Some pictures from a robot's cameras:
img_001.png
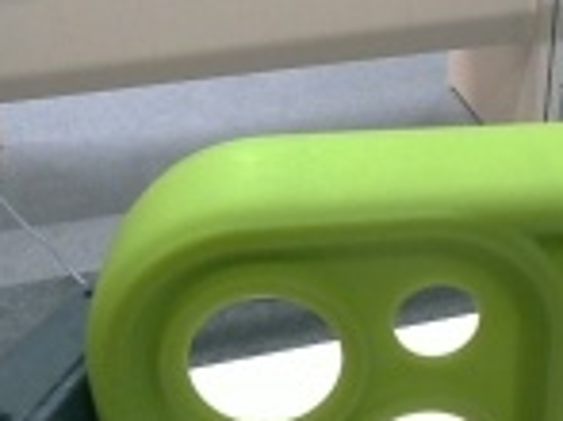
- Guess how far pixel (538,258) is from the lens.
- Approximately 2.7 inches
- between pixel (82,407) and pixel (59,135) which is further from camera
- Pixel (59,135)
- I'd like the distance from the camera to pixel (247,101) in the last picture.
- Approximately 89.8 inches
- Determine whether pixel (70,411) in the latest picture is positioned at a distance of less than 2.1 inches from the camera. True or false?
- False
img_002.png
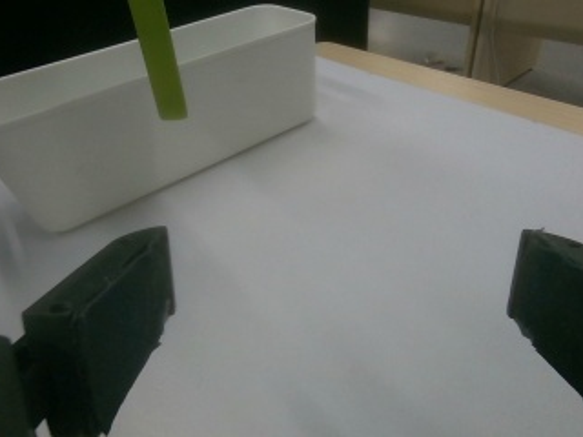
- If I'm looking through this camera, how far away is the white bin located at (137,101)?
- Approximately 11.0 inches
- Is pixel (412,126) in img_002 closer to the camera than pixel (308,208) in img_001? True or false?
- False
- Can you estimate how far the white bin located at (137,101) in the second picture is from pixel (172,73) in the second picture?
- Approximately 4.2 inches
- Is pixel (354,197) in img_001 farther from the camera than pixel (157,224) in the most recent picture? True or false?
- False
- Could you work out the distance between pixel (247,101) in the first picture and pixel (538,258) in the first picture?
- Approximately 87.9 inches
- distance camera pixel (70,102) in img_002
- Approximately 10.2 inches
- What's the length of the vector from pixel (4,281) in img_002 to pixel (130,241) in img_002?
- Approximately 9.9 inches
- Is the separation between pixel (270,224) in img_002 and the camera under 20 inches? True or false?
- True
